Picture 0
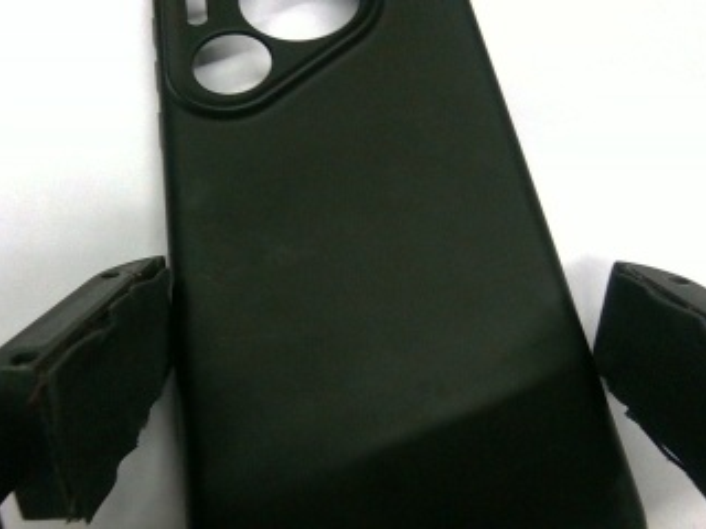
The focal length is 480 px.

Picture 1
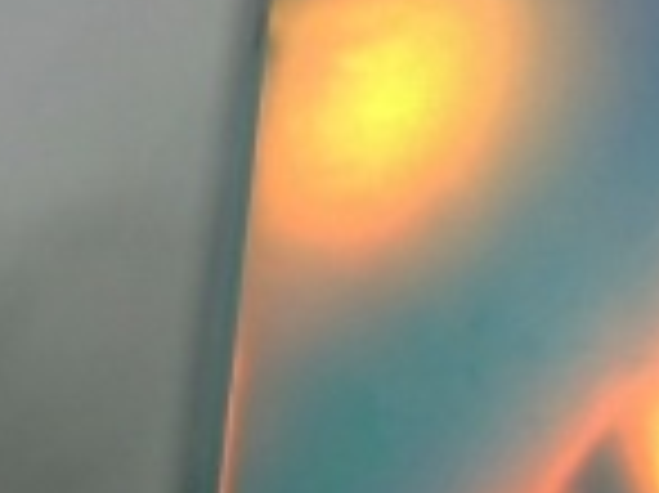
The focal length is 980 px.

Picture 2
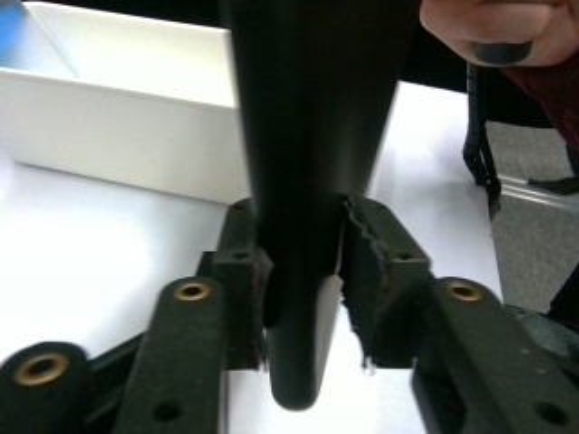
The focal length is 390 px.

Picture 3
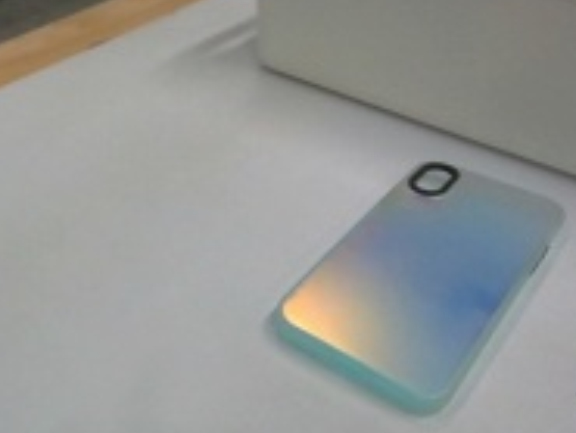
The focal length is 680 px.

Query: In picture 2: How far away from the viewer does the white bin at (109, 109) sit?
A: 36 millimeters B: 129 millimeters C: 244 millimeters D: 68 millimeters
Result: C
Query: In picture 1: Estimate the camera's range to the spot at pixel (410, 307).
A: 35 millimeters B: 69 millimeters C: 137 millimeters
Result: C
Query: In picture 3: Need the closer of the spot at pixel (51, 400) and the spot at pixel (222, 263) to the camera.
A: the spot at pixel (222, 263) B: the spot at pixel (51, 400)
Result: B
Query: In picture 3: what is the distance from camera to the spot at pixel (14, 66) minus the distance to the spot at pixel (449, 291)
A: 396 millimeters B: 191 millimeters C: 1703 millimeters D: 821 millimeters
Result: B
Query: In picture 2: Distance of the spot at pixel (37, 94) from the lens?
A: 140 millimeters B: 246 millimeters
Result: B
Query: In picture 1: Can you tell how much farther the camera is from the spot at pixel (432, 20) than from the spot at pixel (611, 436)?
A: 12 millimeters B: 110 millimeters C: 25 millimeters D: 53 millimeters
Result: C
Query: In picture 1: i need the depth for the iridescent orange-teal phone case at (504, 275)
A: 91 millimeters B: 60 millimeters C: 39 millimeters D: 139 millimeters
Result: D
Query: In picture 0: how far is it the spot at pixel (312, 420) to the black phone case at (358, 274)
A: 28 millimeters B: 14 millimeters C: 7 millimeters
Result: A
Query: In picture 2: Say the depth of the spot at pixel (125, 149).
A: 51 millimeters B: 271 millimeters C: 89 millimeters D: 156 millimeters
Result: B
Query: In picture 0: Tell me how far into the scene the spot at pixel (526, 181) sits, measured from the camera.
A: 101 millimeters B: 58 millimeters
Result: A
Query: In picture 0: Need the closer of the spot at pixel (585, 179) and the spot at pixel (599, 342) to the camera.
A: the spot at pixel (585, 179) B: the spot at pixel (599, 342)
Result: B
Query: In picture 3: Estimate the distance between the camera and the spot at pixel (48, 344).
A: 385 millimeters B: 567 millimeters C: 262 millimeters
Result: C
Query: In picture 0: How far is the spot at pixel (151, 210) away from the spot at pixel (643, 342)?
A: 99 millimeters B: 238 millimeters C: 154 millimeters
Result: A
